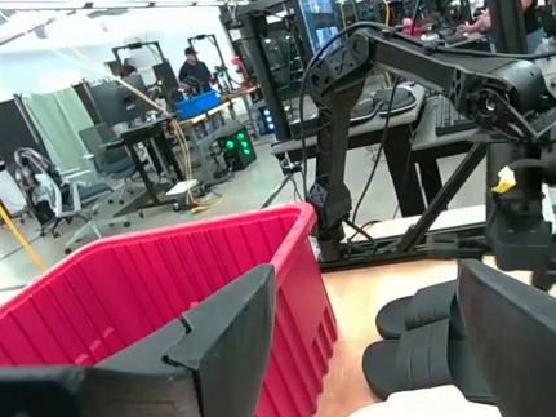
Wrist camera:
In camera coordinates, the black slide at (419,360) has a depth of 46.2 centimeters.
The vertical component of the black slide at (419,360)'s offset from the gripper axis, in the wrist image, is 26.8 centimeters down.
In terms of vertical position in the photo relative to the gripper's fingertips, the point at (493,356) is further down.
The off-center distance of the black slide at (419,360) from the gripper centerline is 9.5 centimeters to the right.
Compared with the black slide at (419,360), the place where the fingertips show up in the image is higher.
